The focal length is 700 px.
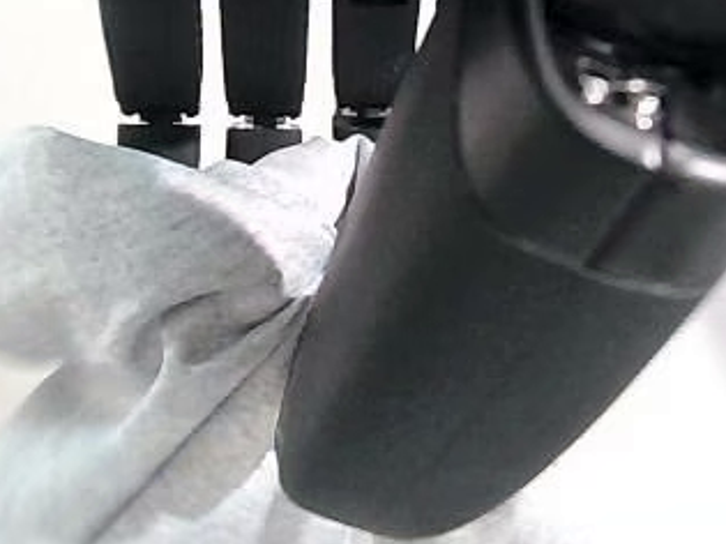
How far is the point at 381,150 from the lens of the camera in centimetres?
6.1

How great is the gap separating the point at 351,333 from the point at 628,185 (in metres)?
0.031

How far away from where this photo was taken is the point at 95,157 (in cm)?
9.9

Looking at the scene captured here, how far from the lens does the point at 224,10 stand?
0.112 meters

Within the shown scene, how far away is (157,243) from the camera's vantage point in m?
0.099

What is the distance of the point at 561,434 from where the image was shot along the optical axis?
0.236 feet

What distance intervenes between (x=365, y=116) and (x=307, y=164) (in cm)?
1.4

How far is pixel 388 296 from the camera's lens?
6.4 cm

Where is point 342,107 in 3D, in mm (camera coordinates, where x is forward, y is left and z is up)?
(129, 4, 31)

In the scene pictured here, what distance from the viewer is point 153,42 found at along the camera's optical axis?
0.103 m

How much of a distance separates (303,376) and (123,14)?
0.196ft

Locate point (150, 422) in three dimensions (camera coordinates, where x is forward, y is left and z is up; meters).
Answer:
(0.103, 0.031, -0.022)

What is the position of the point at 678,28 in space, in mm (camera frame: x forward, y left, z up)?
(51, -23, 18)

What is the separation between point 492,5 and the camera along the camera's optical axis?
48 millimetres

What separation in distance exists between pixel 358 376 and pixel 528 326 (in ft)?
0.062

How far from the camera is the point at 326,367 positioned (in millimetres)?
75
